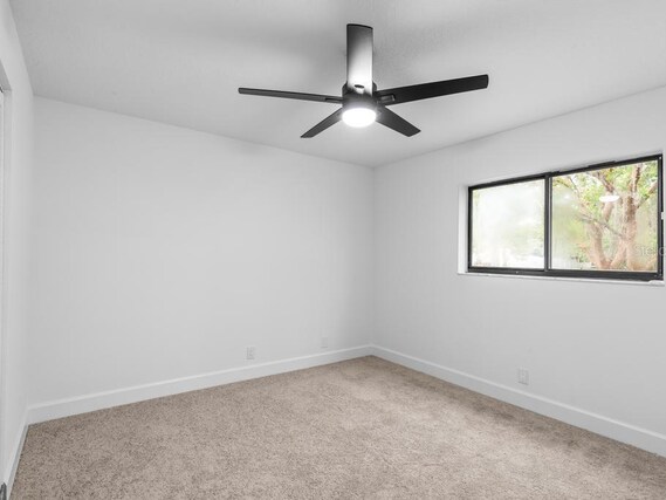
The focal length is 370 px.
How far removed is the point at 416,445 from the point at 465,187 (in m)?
2.50

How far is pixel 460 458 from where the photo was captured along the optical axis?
2.35 meters

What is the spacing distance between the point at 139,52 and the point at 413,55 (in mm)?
1609

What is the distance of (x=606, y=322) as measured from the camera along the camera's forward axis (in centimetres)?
271

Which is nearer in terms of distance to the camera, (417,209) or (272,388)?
(272,388)

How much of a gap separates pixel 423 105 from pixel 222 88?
4.85ft

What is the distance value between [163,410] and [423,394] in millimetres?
2255

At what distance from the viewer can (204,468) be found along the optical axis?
7.12 feet

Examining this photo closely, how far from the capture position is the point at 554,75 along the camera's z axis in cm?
235

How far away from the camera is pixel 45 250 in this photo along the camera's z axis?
2723 millimetres

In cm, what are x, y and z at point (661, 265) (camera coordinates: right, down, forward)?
(225, 10, 254)

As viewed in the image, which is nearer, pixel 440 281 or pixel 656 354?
pixel 656 354

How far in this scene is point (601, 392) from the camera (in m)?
2.72

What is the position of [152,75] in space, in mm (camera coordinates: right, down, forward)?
(-1195, -1156, 2409)

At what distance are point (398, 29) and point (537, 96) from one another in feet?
4.40

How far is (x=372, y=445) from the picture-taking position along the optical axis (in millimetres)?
2475

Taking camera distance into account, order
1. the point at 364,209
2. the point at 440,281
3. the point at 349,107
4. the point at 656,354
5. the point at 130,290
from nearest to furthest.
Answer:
the point at 349,107
the point at 656,354
the point at 130,290
the point at 440,281
the point at 364,209

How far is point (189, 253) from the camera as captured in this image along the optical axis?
11.1ft

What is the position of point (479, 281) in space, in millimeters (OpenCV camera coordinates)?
(1413, 306, 3558)

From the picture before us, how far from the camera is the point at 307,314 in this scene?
419 cm

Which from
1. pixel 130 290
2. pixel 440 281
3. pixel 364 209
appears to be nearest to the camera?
pixel 130 290

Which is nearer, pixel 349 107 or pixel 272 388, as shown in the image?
pixel 349 107

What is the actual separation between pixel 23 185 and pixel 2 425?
1.39 metres
